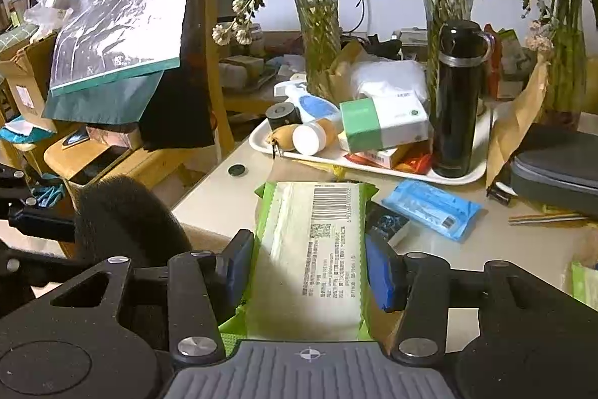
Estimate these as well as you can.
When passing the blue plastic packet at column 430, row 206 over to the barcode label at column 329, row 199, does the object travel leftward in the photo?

yes

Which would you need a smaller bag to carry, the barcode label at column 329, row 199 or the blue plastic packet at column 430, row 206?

the barcode label

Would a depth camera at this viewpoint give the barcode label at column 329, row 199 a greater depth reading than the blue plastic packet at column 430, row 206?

no

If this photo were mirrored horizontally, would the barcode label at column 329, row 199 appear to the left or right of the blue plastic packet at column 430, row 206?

right

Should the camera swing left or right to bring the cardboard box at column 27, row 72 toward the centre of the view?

left

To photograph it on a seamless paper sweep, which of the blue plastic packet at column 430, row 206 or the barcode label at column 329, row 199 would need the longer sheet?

the blue plastic packet

